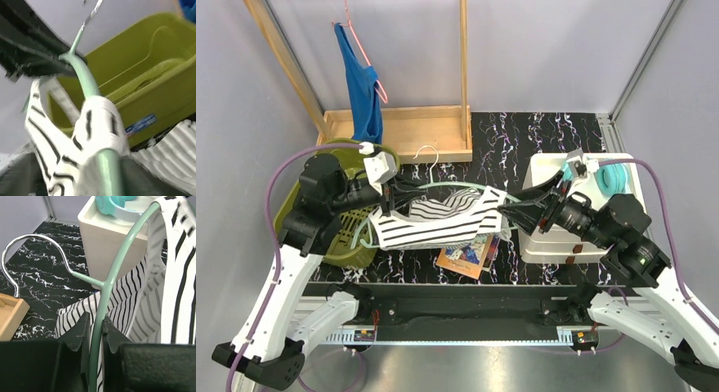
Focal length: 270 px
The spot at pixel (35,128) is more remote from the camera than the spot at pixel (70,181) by 12.1 centimetres.
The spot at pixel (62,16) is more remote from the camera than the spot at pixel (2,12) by 50.0 centimetres.
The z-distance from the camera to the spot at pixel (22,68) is 32.8 centimetres.
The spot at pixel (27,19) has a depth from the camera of 30.2 centimetres.
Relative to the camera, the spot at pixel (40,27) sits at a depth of 30.5 centimetres.
